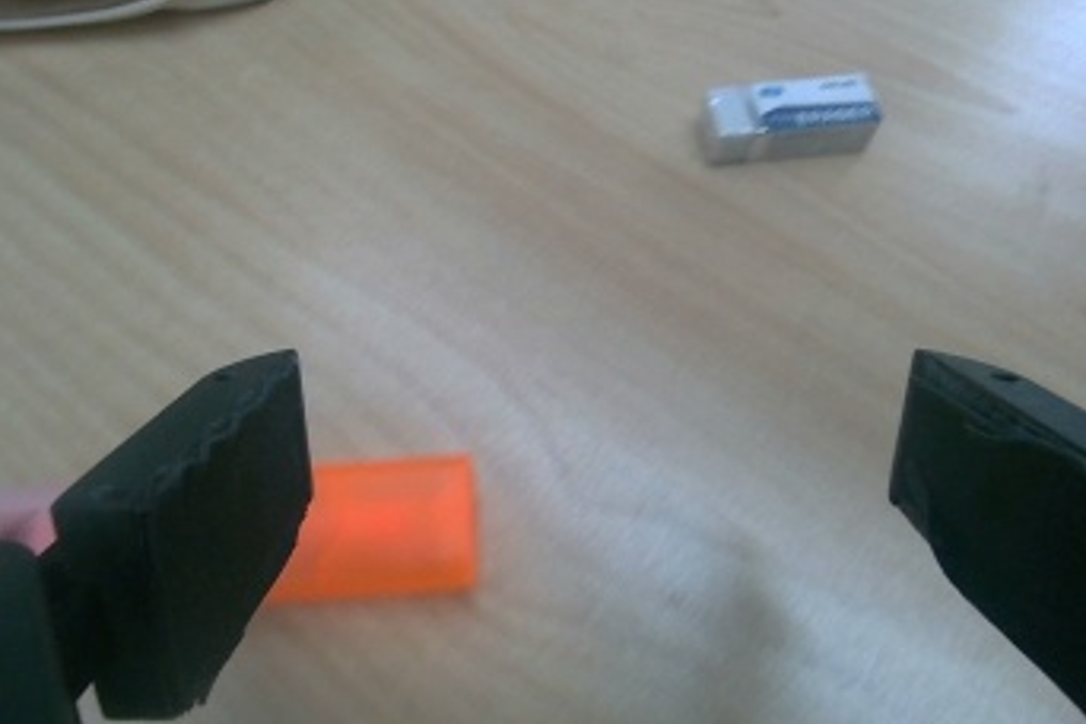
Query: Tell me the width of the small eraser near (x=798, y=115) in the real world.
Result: 0.8 inches
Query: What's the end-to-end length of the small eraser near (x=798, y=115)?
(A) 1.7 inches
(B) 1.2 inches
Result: A
